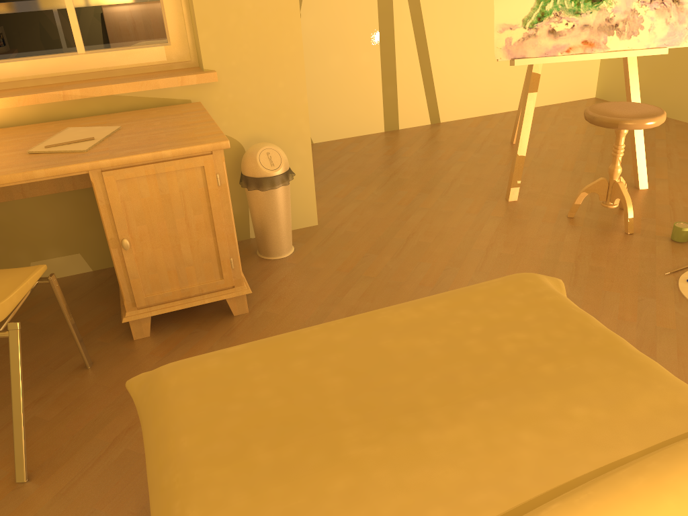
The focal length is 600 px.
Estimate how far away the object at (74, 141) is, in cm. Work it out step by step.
Edge pixels: (28, 152), (119, 127)
Real size ≈ 34.8 cm
Size in the image = √((119 − 28)² + (152 − 127)²) = 94 px
Distance = focal length × real size ÷ size in the image = 600 × 34.8 ÷ 94 = 222.1 cm
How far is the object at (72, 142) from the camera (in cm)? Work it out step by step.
Edge pixels: (44, 146), (94, 138)
Real size ≈ 17.9 cm
Size in the image = √((94 − 44)² + (146 − 138)²) = 51 px
Distance = focal length × real size ÷ size in the image = 600 × 17.9 ÷ 51 = 210.6 cm
